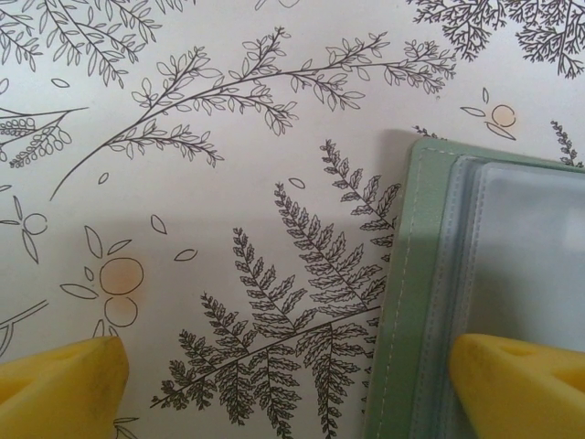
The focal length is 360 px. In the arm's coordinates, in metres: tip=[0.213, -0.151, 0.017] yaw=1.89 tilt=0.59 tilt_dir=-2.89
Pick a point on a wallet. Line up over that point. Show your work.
Wallet: at (488, 260)
Where the gripper would land: (301, 344)
Error right in the image ≈ 0.050 m
Error up in the image ≈ 0.023 m
Image right, in the arm's axes = (cos(yaw), sin(yaw)) = (cos(1.89), sin(1.89)) = (-0.314, 0.949)
Image up, in the arm's axes = (-sin(yaw), cos(yaw)) = (-0.949, -0.314)
Move = error right × image right + error up × image up = 0.050 × (-0.314, 0.949) + 0.023 × (-0.949, -0.314) = (-0.038, 0.040) m
New position = tip + move = (0.213, -0.151) + (-0.038, 0.040) = (0.175, -0.111) m
Distance to move = √((-0.038)² + 0.040²) = 0.055 m
Lined up before moving (within 0.02 m)? 0.055 ≥ 0.02, so no
